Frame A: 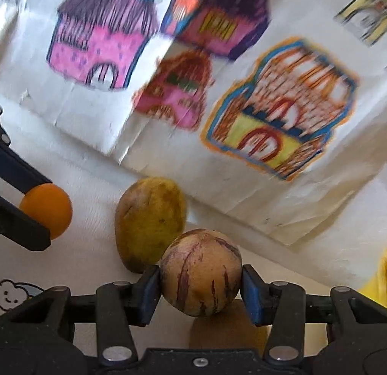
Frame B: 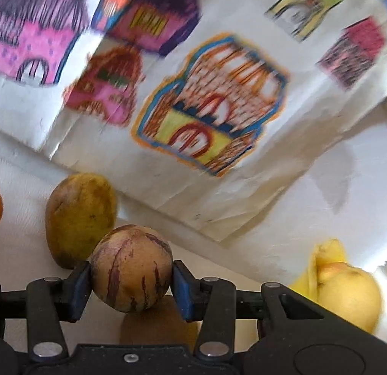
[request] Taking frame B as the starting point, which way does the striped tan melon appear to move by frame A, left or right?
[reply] Right
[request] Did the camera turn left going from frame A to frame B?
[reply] No
